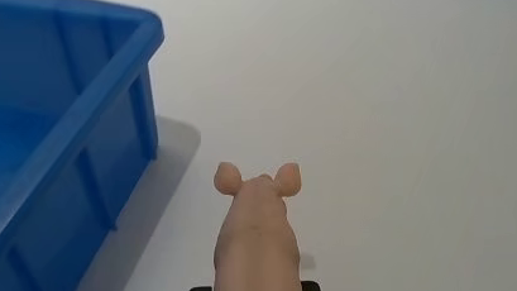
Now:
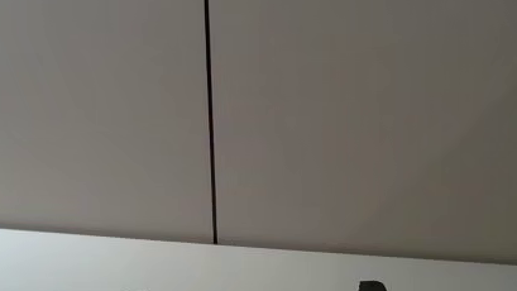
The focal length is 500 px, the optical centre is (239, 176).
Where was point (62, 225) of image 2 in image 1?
out of view
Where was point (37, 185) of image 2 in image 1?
out of view
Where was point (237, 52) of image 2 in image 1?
out of view
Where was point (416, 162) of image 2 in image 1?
out of view
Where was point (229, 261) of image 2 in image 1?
out of view
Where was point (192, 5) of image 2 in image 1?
out of view
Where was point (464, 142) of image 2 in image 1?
out of view
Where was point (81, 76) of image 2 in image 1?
out of view
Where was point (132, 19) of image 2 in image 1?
out of view
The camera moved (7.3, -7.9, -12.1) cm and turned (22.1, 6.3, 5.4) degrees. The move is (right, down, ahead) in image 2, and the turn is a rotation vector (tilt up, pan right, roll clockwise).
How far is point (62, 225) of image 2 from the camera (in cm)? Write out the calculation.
Same point in image 1: out of view, so can't triangulate
Depth by eye ≈ 59.1 cm
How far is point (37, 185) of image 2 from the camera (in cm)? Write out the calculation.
Same point in image 1: out of view, so can't triangulate
Depth by eye ≈ 57.4 cm
